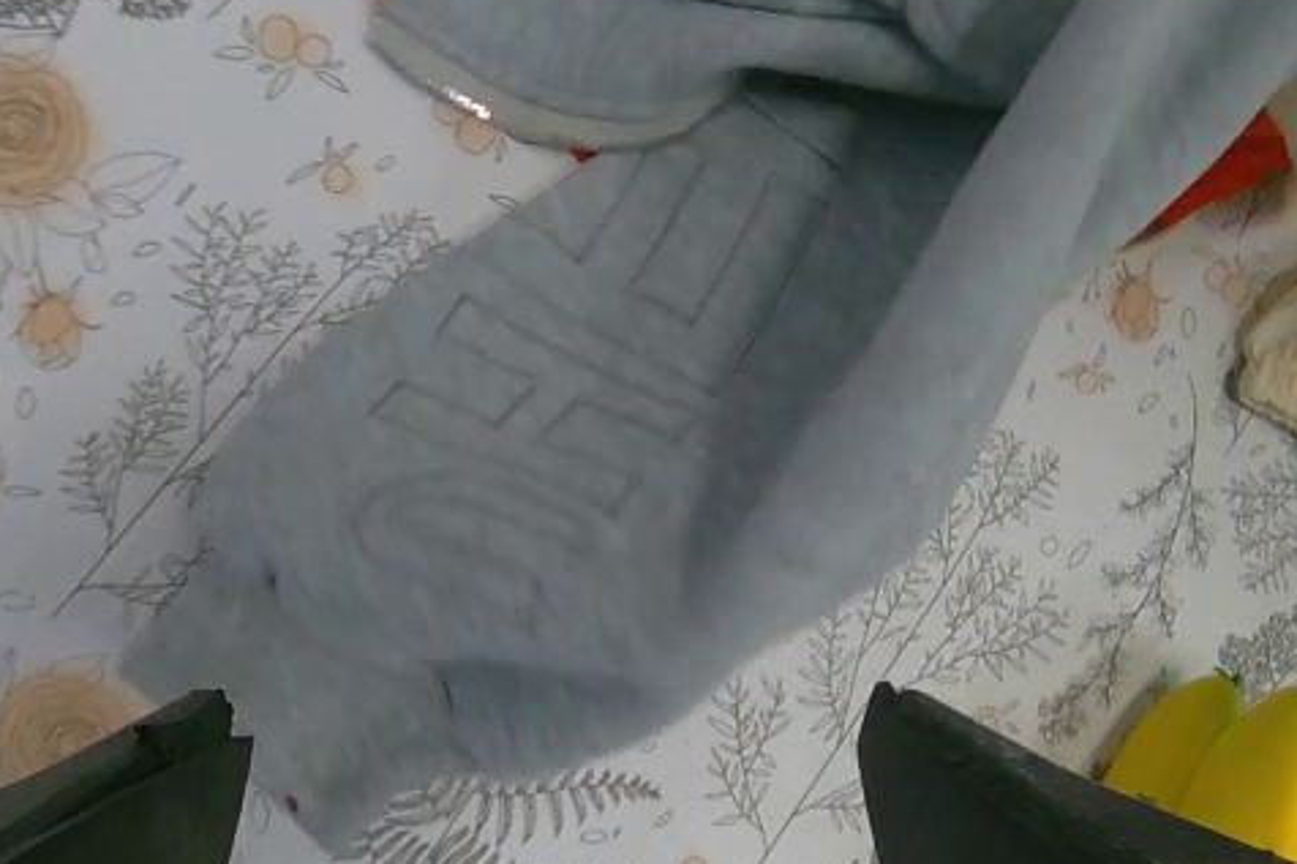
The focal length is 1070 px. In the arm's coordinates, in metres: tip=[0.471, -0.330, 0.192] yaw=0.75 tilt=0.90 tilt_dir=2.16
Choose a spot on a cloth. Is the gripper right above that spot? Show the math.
Cloth: at (538, 543)
Going straight down, the gripper lands at: (452, 648)
Offset right in the picture ≈ 0.025 m
Offset up in the picture ≈ 0.030 m
Picture right, in the arm's axes = (cos(yaw), sin(yaw)) = (cos(0.75), sin(0.75)) = (0.732, 0.682)
Picture up, in the arm's axes = (-sin(yaw), cos(yaw)) = (-0.682, 0.732)
Move = offset right × picture right + offset up × picture up = 0.025 × (0.732, 0.682) + 0.030 × (-0.682, 0.732) = (-0.002, 0.039) m
New position = tip + move = (0.471, -0.330) + (-0.002, 0.039) = (0.469, -0.291) m
Distance to move = √((-0.002)² + 0.039²) = 0.039 m
Lined up (within 0.02 m)? 0.039 ≥ 0.02, so no
